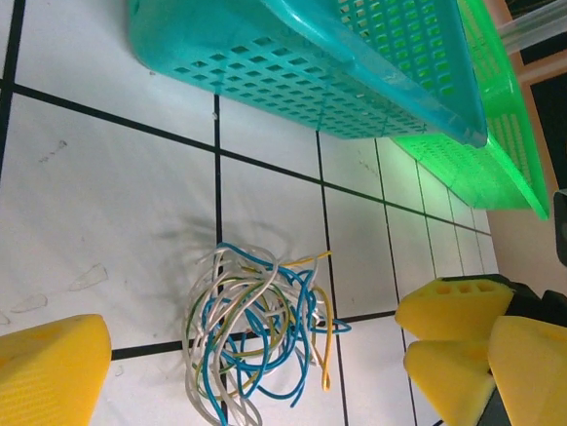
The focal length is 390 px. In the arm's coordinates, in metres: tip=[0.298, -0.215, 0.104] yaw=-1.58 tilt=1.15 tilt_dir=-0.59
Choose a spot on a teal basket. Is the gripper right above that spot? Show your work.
Teal basket: pixel (345, 46)
Where the gripper would land: (108, 343)
Error right in the image ~ 0.009 m
Error up in the image ~ 0.090 m
Image right, in the arm's axes = (cos(yaw), sin(yaw)) = (cos(-1.58), sin(-1.58)) = (-0.009, -1.000)
Image up, in the arm's axes = (-sin(yaw), cos(yaw)) = (1.000, -0.009)
Move = error right * image right + error up * image up = 0.009 * (-0.009, -1.000) + 0.090 * (1.000, -0.009) = (0.090, -0.010) m
Goal = tip + move = (0.298, -0.215) + (0.090, -0.010) = (0.388, -0.225) m
Distance to move = sqrt(0.090**2 + (-0.010)**2) = 0.091 m
Lined up (within 0.02 m)? 0.091 >= 0.02, so no
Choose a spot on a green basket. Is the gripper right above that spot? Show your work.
Green basket: pixel (490, 168)
Where the gripper would land: (108, 343)
Error right in the image ~ 0.339 m
Error up in the image ~ 0.183 m
Image right, in the arm's axes = (cos(yaw), sin(yaw)) = (cos(-1.58), sin(-1.58)) = (-0.009, -1.000)
Image up, in the arm's axes = (-sin(yaw), cos(yaw)) = (1.000, -0.009)
Move = error right * image right + error up * image up = 0.339 * (-0.009, -1.000) + 0.183 * (1.000, -0.009) = (0.180, -0.341) m
Goal = tip + move = (0.298, -0.215) + (0.180, -0.341) = (0.478, -0.556) m
Distance to move = sqrt(0.180**2 + (-0.341)**2) = 0.386 m
Lined up (within 0.02 m)? 0.386 >= 0.02, so no
